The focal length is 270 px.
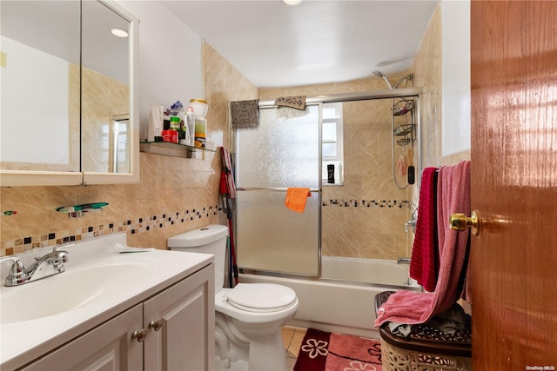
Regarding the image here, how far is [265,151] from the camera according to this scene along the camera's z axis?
242cm

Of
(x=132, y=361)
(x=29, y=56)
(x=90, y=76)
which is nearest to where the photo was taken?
(x=132, y=361)

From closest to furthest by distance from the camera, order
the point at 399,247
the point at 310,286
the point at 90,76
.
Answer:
the point at 90,76, the point at 310,286, the point at 399,247

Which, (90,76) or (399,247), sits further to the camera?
(399,247)

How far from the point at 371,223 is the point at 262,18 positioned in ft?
7.03

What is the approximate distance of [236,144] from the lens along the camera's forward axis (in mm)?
2504

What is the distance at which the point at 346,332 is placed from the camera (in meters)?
2.14

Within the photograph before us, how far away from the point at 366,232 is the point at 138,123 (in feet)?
7.78

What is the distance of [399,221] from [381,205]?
0.79ft

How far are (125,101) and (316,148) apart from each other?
1429 mm

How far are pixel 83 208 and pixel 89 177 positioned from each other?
5.5 inches

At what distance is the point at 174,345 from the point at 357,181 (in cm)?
236

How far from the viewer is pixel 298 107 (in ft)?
7.50

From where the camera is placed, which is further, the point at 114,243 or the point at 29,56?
the point at 114,243

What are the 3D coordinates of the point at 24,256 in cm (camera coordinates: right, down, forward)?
(-90, 25, 98)

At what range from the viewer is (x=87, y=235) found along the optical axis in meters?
1.23

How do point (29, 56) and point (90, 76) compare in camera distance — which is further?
point (90, 76)

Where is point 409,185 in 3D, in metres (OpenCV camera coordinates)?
(1.28, 0.00, 2.67)

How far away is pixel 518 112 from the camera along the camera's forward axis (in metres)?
0.47

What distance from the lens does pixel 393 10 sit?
1.75m

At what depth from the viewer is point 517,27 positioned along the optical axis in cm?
47

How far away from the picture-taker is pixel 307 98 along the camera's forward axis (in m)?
2.28

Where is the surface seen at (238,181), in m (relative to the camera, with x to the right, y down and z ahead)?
(-0.37, -0.04, 2.50)
